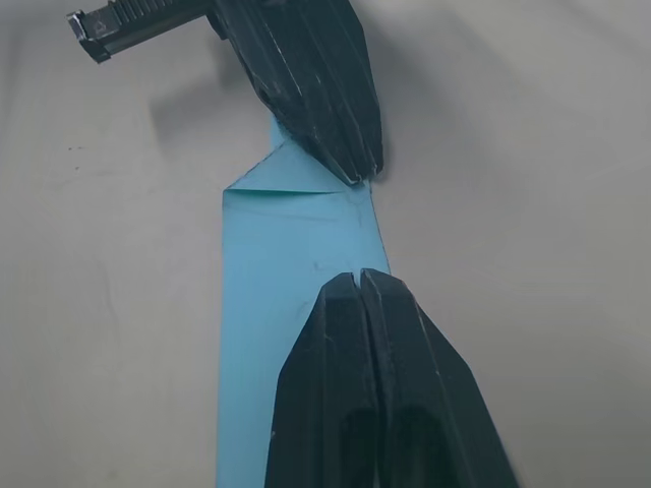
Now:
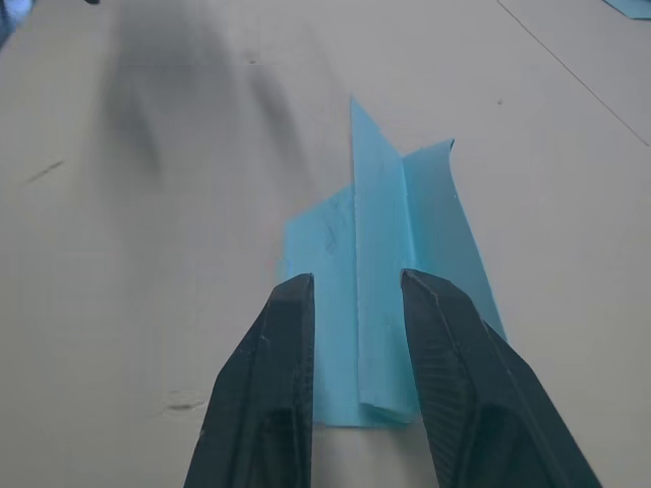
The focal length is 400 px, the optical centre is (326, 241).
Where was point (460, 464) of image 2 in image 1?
on the gripper
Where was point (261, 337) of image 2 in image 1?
on the gripper
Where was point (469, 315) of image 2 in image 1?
on the gripper
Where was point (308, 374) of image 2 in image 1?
on the gripper
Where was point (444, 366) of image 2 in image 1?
on the gripper
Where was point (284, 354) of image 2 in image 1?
on the gripper
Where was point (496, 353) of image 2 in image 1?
on the gripper
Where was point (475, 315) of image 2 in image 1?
on the gripper
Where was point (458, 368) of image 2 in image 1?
on the gripper
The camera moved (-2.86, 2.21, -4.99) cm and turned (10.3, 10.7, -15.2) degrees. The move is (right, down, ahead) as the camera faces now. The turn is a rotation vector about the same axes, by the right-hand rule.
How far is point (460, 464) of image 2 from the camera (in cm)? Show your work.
Same point in image 1: it moves with the camera, so can't triangulate
Depth ≈ 6.4 cm
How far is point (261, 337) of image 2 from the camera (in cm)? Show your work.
Same point in image 1: it moves with the camera, so can't triangulate
Depth ≈ 7.0 cm
